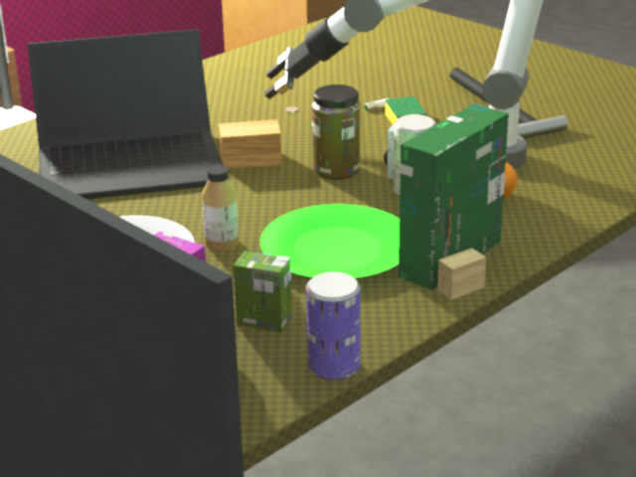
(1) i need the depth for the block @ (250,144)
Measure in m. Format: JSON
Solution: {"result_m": 2.1}
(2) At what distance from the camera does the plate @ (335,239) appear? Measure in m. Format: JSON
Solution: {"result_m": 1.8}
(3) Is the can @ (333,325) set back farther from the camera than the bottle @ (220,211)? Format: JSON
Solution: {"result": false}
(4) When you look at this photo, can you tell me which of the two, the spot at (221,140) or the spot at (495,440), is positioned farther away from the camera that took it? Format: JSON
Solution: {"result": "spot at (495,440)"}
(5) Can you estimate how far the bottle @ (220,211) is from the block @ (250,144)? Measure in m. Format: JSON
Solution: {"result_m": 0.3}
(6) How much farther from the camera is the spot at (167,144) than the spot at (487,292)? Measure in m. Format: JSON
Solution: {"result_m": 0.4}
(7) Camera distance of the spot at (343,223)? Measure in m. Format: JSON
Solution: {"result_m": 1.9}
